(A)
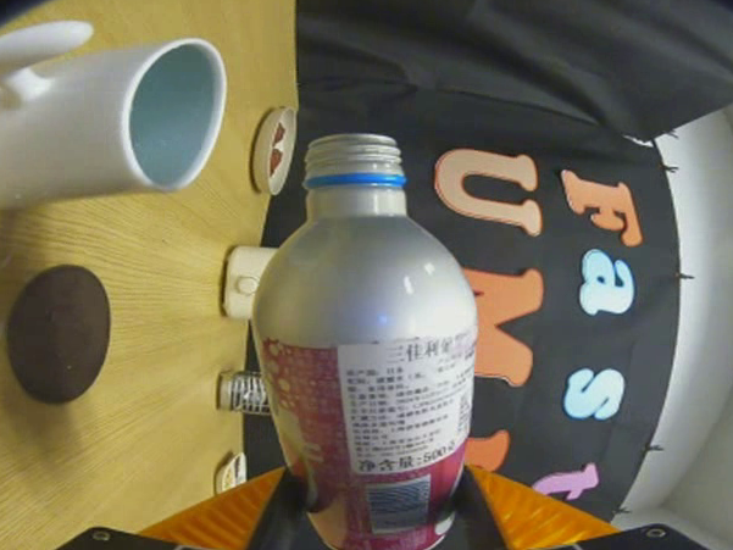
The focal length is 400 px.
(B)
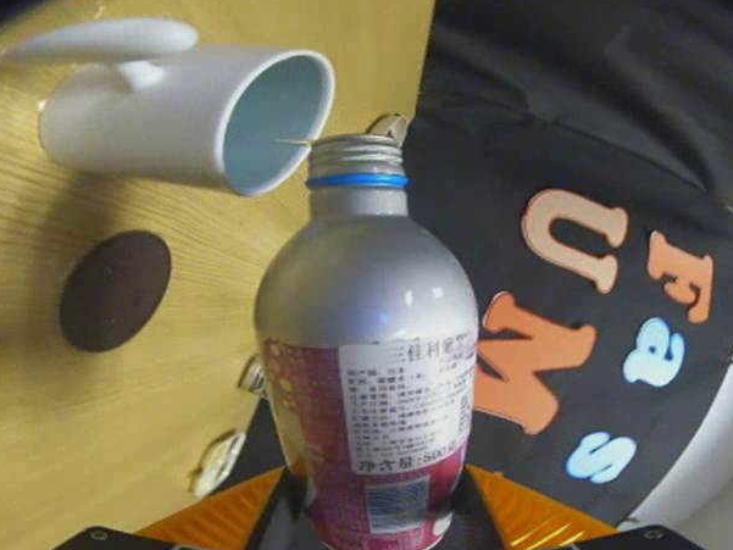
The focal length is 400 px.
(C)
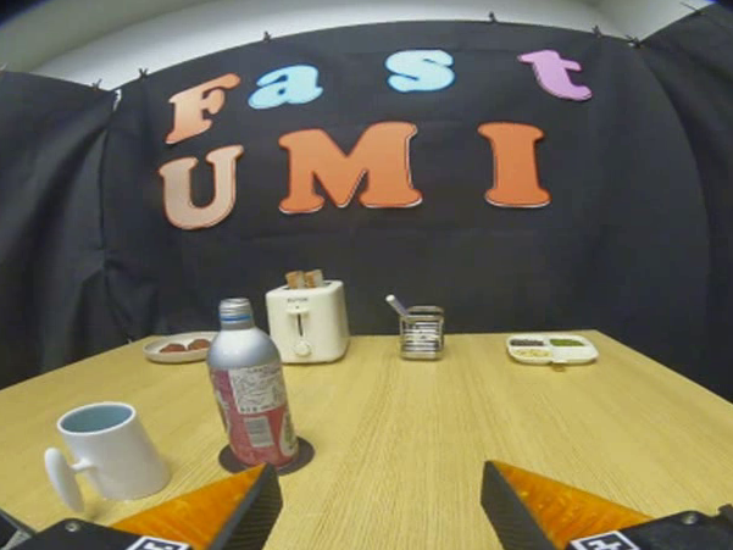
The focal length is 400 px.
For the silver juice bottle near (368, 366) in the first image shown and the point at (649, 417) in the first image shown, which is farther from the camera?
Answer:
the point at (649, 417) in the first image shown
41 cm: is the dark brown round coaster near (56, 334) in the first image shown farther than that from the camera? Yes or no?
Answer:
no
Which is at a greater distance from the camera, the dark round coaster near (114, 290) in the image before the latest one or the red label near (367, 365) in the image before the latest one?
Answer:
the dark round coaster
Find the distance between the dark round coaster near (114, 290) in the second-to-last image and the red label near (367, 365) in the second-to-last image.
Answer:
~24.2 cm
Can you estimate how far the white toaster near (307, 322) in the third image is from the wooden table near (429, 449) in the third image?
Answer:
~41.0 cm
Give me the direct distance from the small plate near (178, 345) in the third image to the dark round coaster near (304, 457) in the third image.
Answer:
~58.9 cm
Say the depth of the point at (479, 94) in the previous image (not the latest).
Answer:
~87.5 cm
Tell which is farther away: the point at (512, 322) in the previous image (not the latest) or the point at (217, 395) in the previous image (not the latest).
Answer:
the point at (512, 322) in the previous image (not the latest)
